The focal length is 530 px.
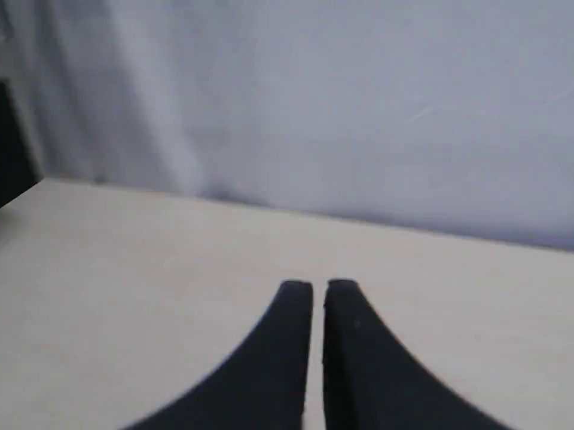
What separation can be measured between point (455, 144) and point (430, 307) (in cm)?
23.0

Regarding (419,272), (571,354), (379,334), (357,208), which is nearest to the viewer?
(379,334)

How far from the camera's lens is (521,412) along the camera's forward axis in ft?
1.662

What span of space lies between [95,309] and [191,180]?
1.014 ft

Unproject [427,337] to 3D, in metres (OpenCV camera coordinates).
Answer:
(0.157, 0.137, 0.594)

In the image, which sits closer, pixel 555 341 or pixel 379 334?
pixel 379 334

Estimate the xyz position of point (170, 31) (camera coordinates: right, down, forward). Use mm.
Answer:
(-168, -265, 777)

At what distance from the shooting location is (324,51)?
71.1 cm

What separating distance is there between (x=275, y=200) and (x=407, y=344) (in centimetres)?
37.9

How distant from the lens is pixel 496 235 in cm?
77.1

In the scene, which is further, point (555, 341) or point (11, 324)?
point (11, 324)

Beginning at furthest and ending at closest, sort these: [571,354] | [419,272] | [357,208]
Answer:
[357,208], [419,272], [571,354]

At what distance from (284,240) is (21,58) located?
56.6cm

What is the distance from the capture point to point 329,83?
2.417 ft

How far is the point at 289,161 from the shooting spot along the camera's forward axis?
2.754ft

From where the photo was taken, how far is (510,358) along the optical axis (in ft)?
1.829

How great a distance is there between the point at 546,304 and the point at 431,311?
13.1cm

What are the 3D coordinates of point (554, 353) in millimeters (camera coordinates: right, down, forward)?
(280, 145, 556)

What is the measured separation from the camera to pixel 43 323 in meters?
0.687

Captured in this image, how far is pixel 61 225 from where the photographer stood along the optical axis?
0.875 m

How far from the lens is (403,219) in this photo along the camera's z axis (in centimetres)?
82.2

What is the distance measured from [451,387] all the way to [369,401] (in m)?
0.516

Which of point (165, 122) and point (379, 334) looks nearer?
point (379, 334)
